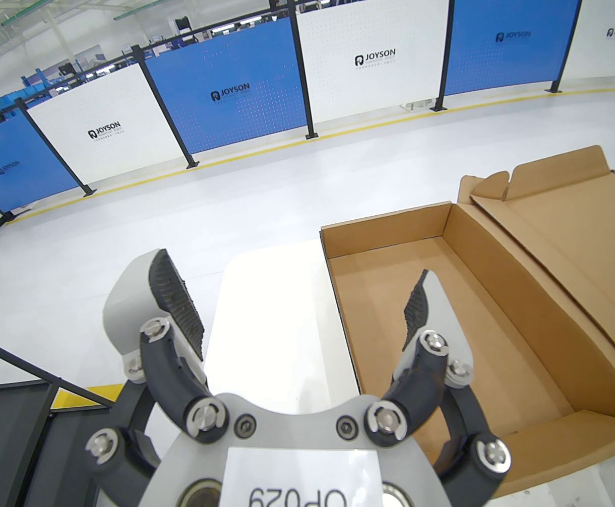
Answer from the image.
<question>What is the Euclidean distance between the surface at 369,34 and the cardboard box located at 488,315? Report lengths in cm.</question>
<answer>278.7</answer>
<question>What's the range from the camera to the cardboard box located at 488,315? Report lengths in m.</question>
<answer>0.314</answer>
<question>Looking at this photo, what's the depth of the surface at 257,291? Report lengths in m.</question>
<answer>0.394</answer>
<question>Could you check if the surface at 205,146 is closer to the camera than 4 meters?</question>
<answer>yes</answer>
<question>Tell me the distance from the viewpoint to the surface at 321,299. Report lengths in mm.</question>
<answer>370</answer>
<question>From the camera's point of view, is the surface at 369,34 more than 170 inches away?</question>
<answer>no</answer>
